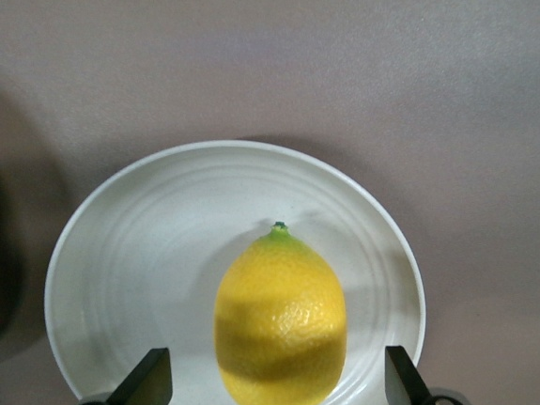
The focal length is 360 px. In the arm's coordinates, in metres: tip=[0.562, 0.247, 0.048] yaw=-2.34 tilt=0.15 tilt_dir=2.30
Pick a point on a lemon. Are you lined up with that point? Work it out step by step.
Lemon: at (280, 321)
Where the gripper would land: (278, 351)
Offset right in the image: about 0.002 m
Offset up in the image: about 0.020 m
Image right, in the arm's axes = (cos(yaw), sin(yaw)) = (cos(-2.34), sin(-2.34)) = (-0.696, -0.718)
Image up, in the arm's axes = (-sin(yaw), cos(yaw)) = (0.718, -0.696)
Move = offset right * image right + offset up * image up = 0.002 * (-0.696, -0.718) + 0.020 * (0.718, -0.696) = (0.013, -0.015) m
Goal = tip + move = (0.562, 0.247) + (0.013, -0.015) = (0.575, 0.232) m
Length of the move = sqrt(0.013^2 + (-0.015)^2) = 0.01985 m
Lined up (within 0.02 m)? 0.01985 < 0.02, so yes
